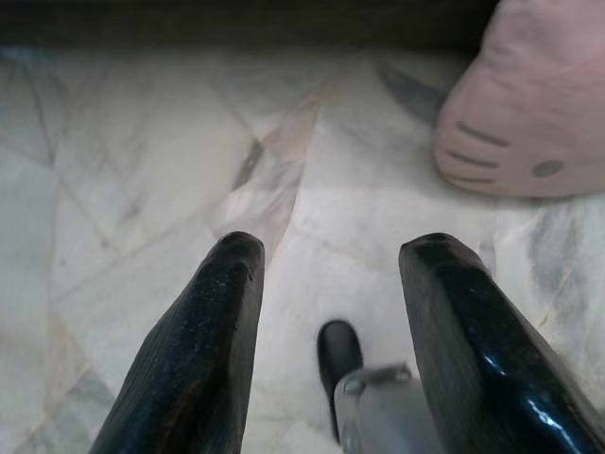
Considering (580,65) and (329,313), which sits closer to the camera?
(580,65)

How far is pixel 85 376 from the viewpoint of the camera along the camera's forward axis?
0.62 m

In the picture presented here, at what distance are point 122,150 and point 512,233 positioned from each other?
0.73 m

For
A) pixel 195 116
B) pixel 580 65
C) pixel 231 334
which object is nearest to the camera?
pixel 231 334

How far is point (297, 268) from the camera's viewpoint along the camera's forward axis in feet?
2.11

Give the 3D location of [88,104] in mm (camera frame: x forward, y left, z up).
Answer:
(801, 453, 252)

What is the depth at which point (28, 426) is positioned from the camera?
612 mm

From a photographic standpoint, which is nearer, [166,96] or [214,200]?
[214,200]

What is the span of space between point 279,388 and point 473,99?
1.644ft

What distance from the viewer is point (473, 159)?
1.785 ft

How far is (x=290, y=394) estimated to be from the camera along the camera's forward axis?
60.3 cm

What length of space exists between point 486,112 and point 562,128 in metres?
0.09

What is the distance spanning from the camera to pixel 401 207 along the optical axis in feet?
2.16

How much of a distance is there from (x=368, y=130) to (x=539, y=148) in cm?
29.7

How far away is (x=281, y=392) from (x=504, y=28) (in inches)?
22.47

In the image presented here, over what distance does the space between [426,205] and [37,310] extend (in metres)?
0.68

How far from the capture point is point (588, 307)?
62.3 cm

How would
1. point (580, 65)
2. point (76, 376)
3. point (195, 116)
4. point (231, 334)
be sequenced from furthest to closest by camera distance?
1. point (195, 116)
2. point (76, 376)
3. point (580, 65)
4. point (231, 334)

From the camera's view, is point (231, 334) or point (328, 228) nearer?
point (231, 334)

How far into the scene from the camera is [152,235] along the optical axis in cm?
66.4

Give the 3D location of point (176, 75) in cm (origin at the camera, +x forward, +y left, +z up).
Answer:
(80.8, 27.2, 31.6)

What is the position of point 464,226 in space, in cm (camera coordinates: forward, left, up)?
(64.6, -26.9, -0.2)

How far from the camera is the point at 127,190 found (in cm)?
70.0
